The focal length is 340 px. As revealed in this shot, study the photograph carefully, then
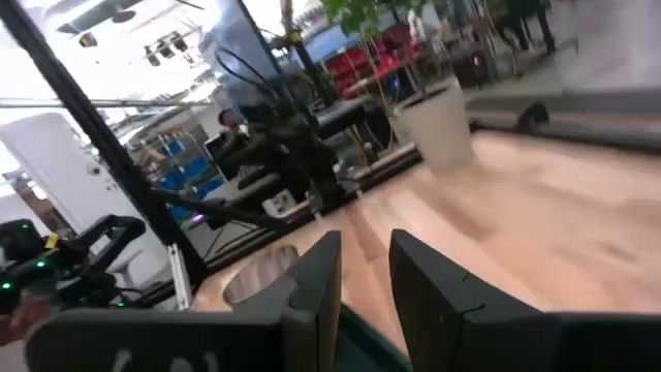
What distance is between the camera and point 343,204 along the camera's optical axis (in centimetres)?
75.6

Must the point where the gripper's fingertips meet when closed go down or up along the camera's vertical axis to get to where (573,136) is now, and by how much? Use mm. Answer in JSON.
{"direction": "up", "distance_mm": 96}

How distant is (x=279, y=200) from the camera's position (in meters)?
1.337

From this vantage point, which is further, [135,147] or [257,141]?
[135,147]

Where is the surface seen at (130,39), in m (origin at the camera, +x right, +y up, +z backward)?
(-2.752, 2.013, -4.498)

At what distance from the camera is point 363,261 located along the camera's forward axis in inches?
18.74

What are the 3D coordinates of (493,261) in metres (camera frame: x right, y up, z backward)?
(0.171, -0.079, -0.355)

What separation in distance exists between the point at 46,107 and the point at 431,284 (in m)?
5.021

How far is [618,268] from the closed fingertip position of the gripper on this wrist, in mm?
289

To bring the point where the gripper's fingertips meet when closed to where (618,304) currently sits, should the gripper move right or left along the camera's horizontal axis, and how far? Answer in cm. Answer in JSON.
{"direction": "right", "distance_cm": 20.7}

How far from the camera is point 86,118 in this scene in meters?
0.687

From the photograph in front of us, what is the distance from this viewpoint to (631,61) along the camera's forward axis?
3.015 metres

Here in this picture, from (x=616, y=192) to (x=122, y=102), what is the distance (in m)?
5.453

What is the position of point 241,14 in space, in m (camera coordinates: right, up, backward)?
(-0.273, 0.515, -0.989)

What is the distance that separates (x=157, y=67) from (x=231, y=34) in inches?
167.88

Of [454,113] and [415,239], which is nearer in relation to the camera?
[415,239]

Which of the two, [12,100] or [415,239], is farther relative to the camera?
[12,100]

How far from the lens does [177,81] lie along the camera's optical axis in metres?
4.745

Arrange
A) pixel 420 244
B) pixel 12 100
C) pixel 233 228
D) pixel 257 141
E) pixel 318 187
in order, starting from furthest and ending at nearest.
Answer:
pixel 12 100, pixel 233 228, pixel 318 187, pixel 257 141, pixel 420 244

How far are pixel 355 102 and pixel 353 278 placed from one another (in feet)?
3.266

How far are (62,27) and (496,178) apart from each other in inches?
202.36

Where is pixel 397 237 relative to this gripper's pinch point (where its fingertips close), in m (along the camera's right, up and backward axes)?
(0.008, 0.004, 0.010)

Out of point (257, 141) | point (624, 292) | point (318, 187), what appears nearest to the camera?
point (624, 292)

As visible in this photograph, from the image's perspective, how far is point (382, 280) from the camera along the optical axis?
16.46 inches

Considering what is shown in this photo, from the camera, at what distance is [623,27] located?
3.318 m

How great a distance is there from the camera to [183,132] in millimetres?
4863

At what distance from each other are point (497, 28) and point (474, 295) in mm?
5164
